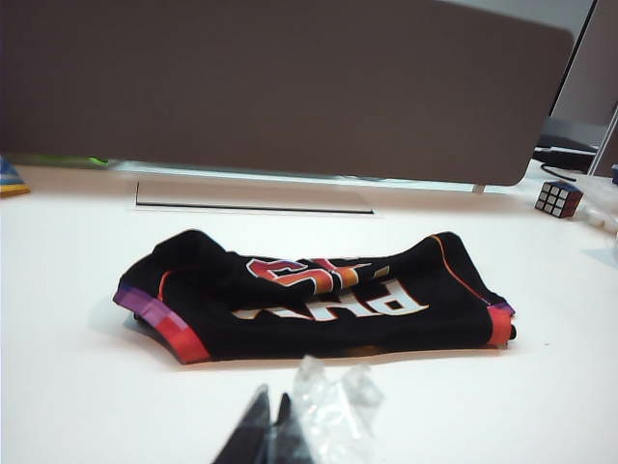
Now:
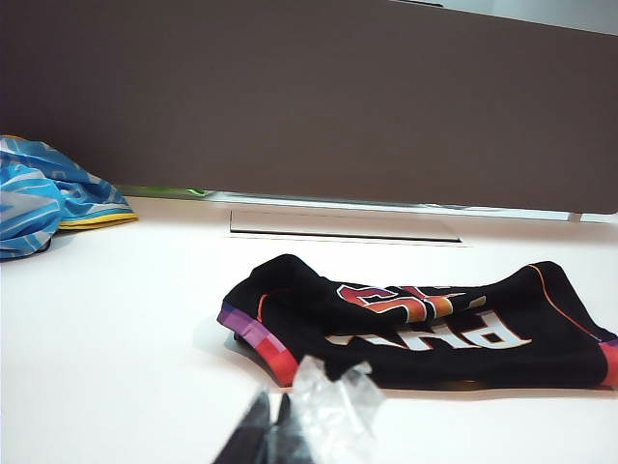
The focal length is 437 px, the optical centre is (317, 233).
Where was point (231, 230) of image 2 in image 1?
[137, 203]
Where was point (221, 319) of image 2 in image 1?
[118, 299]
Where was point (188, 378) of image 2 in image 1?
[81, 362]
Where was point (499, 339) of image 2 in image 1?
[400, 306]
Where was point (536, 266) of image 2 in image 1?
[437, 236]
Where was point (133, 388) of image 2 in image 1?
[19, 375]
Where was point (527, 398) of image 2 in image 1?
[421, 360]
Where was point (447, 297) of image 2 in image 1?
[354, 268]
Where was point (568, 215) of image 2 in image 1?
[473, 186]
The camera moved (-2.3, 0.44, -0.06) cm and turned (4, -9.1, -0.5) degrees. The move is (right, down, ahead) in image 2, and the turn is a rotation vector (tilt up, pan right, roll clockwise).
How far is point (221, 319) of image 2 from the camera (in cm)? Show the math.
Match in image 1: (118, 299)
Lens distortion: small
Without the rotation = (118, 299) rotated by (-4, 9.1, 0.5) degrees = (194, 325)
Parallax in x = 194 - 221 = -27 px
Pixels from centre = 194 - 317 = -123 px
Depth = (focal length * move right - pixels from centre * move ahead) / parallax = (437 * (-2.3) - (-123) * (-0.06)) / (-27) = (-1005.1 - 7.38) / (-27) = -1012.48 / (-27) = 37.5 cm
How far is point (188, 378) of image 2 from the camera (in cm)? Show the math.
Match in image 1: (81, 362)
Lens distortion: small
Without the rotation = (81, 362) rotated by (-4, 9.1, 0.5) degrees = (159, 384)
Parallax in x = 159 - 188 = -29 px
Pixels from centre = 159 - 317 = -158 px
Depth = (focal length * move right - pixels from centre * move ahead) / parallax = (437 * (-2.3) - (-158) * (-0.06)) / (-29) = (-1005.1 - 9.48) / (-29) = -1014.58 / (-29) = 35.0 cm
